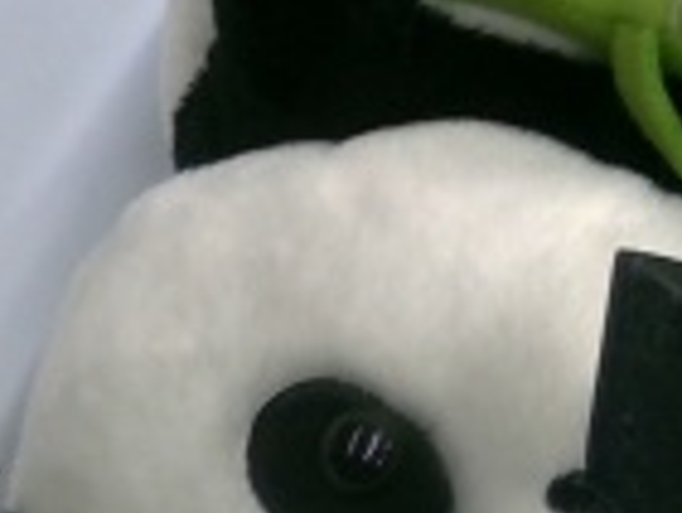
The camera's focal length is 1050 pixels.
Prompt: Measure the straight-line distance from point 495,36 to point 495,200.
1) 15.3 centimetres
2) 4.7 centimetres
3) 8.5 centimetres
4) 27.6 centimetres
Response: 2)

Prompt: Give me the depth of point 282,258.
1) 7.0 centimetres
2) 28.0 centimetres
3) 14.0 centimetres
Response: 3)

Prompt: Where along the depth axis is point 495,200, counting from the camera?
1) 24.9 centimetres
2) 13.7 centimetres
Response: 2)

